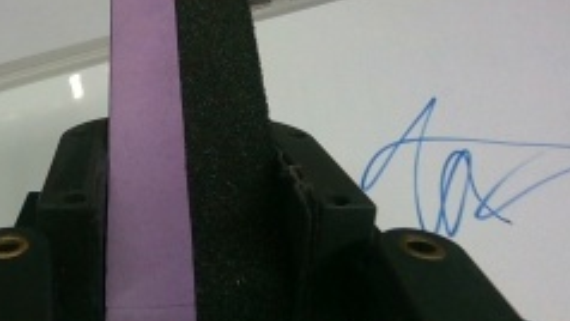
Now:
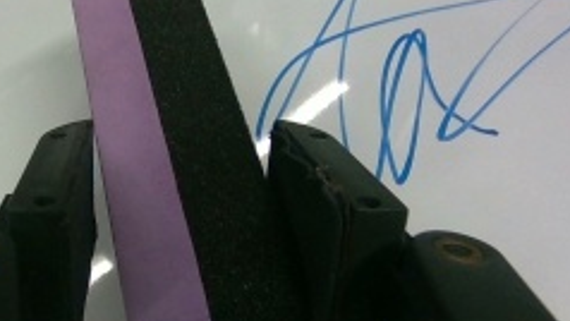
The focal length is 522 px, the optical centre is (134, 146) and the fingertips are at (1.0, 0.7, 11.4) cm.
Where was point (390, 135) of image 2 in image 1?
[445, 207]
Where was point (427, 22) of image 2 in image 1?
[472, 147]
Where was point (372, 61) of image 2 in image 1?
[436, 161]
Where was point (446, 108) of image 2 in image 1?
[481, 200]
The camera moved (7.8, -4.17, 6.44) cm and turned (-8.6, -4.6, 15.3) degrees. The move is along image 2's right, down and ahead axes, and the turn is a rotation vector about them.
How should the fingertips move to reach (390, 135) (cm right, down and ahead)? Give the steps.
Same point in image 1: (445, 207)
Lens distortion: small
With the camera's turn undone = (445, 207) rotated by (8.6, 4.6, -15.3) degrees = (501, 35)
Disparity in x = 501 - 390 = 111 px
Pixels from centre = 501 - 134 = 367 px
Depth = (focal length * move right - pixels from centre * move ahead) / disparity = (522 * 7.8 - 367 * 6.44) / 111 = (4071.6 - 2363.48) / 111 = 1708.12 / 111 = 15.4 cm
Right of the camera = (x - centre x) * depth / focal length = (390 - 134) * 15.4 / 522 = 7.6 cm
Down from the camera = (y - centre y) * depth / focal length = (135 - 146) * 15.4 / 522 = -0.3 cm
Offset = (right, down, depth) - fingertips = (7.6, -0.3, 15.4) - (1.0, 0.7, 11.4) = (6.6, -1.0, 4.0) cm
Between the fingers? no
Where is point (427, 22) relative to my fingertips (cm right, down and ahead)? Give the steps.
Same point in image 1: (472, 147)
Lens distortion: small
With the camera's turn undone = (472, 147) rotated by (8.6, 4.6, -15.3) degrees = (520, -37)
Disparity in x = 520 - 427 = 93 px
Pixels from centre = 520 - 134 = 386 px
Depth = (focal length * move right - pixels from centre * move ahead) / disparity = (522 * 7.8 - 386 * 6.44) / 93 = (4071.6 - 2485.84) / 93 = 1585.76 / 93 = 17.1 cm
Right of the camera = (x - centre x) * depth / focal length = (427 - 134) * 17.1 / 522 = 9.6 cm
Down from the camera = (y - centre y) * depth / focal length = (22 - 146) * 17.1 / 522 = -4.1 cm
Offset = (right, down, depth) - fingertips = (9.6, -4.1, 17.1) - (1.0, 0.7, 11.4) = (8.6, -4.8, 5.7) cm
Between the fingers? no
